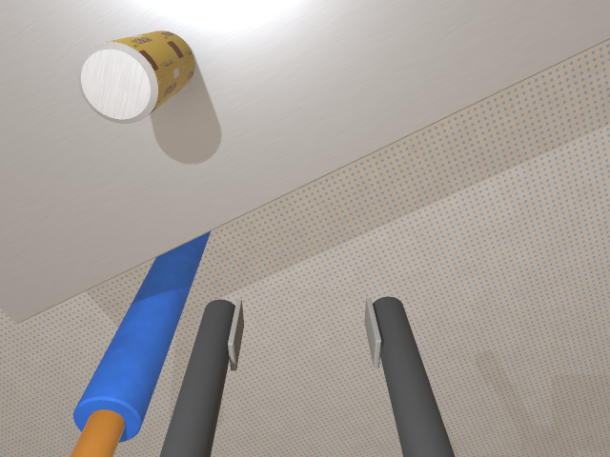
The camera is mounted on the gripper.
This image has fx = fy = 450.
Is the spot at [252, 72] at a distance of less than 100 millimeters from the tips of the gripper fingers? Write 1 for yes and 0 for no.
0

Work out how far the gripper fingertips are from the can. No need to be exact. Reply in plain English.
The gap from the gripper tips to the can is around 207 millimeters.

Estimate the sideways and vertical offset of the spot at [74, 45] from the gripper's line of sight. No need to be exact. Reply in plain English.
The planar move that aligns the end effector with the spot at [74, 45] is 206 millimeters left and 76 millimeters up.

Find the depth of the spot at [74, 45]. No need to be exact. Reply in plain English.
In this image, the depth of the spot at [74, 45] is roughly 406 millimeters.

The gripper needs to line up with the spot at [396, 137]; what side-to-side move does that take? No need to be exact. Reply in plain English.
Laterally, the spot at [396, 137] lies away from the gripper tips by 97 millimeters right.

